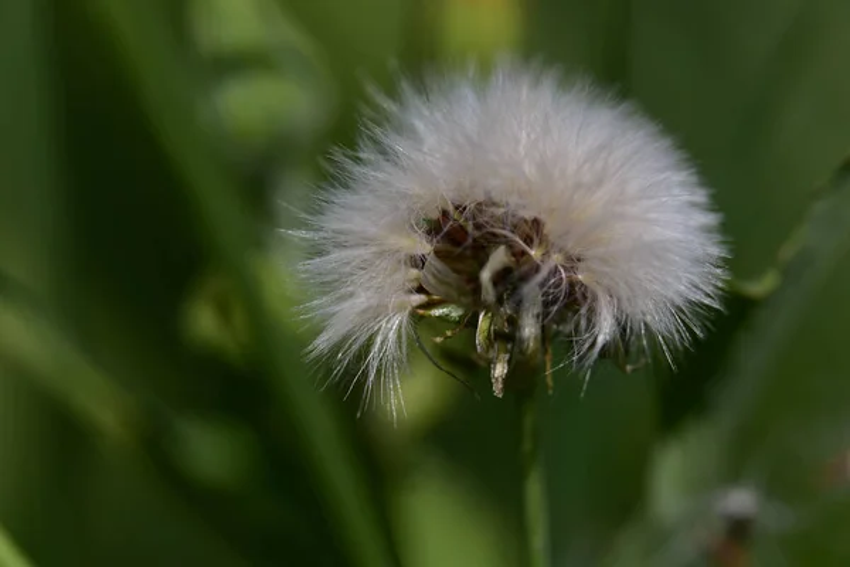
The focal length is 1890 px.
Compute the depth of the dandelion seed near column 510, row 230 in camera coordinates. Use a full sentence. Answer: The camera depth at the dandelion seed near column 510, row 230 is 13.8 centimetres.
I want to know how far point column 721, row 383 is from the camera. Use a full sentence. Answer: The camera's distance to point column 721, row 383 comes out to 16.9 centimetres.
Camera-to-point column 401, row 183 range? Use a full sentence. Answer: The depth of point column 401, row 183 is 14.1 centimetres.
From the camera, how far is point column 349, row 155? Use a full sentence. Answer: From where the picture was taken, point column 349, row 155 is about 14.7 centimetres away.
